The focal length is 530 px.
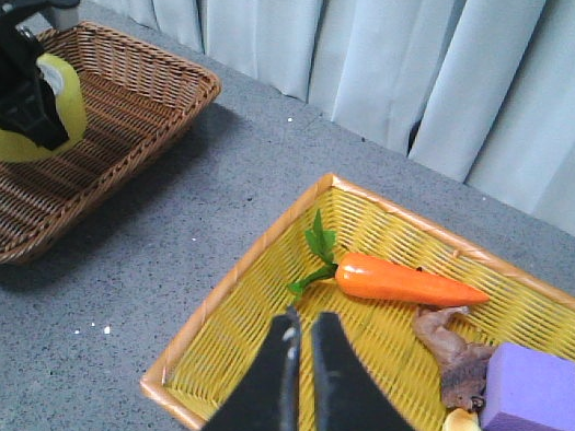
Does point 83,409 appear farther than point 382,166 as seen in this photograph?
No

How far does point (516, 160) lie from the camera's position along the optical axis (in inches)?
24.39

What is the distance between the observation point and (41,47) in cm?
44.3

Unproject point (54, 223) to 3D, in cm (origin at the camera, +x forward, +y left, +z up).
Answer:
(47.1, 20.1, -0.7)

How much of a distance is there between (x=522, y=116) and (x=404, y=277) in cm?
24.6

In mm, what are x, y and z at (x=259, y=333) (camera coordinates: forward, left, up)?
(477, 25, -104)

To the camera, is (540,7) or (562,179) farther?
(562,179)

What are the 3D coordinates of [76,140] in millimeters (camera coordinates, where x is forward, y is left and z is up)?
(533, 207, 74)

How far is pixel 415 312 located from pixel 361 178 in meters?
0.203

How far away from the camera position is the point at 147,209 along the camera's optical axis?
22.87 inches

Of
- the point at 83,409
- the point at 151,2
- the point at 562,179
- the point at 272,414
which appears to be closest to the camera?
the point at 272,414

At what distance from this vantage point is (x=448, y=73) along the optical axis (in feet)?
1.874

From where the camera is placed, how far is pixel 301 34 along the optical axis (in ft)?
2.196

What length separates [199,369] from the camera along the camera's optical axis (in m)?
0.424

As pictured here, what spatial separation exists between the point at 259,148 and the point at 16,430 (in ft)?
1.281

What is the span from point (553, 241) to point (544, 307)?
16.6cm

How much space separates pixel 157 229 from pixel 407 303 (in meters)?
0.266

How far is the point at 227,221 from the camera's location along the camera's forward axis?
1.906 feet

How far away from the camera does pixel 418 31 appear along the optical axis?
0.558 m

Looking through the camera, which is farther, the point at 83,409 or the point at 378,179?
the point at 378,179

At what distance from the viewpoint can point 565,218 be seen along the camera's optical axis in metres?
0.615

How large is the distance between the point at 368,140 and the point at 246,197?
7.63 inches

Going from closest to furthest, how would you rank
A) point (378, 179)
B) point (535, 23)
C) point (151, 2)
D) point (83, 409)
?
point (83, 409) → point (535, 23) → point (378, 179) → point (151, 2)
